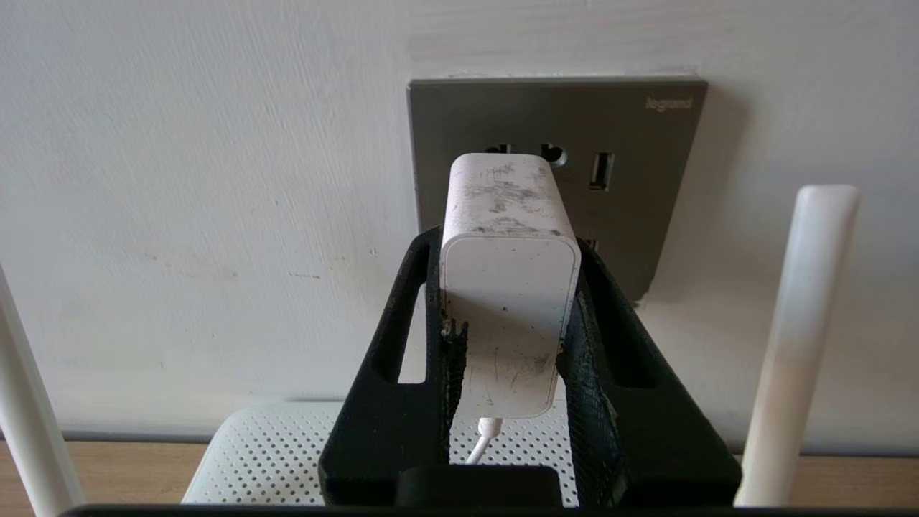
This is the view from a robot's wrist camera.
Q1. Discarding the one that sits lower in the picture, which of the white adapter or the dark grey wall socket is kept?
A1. The dark grey wall socket.

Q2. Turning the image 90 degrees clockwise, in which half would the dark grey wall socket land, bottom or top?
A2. Bottom.

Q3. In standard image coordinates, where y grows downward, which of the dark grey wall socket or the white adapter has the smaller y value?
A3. The dark grey wall socket.

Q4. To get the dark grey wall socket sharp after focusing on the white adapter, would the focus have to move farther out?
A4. Yes.

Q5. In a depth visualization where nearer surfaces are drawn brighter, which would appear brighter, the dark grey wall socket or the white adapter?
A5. The white adapter.

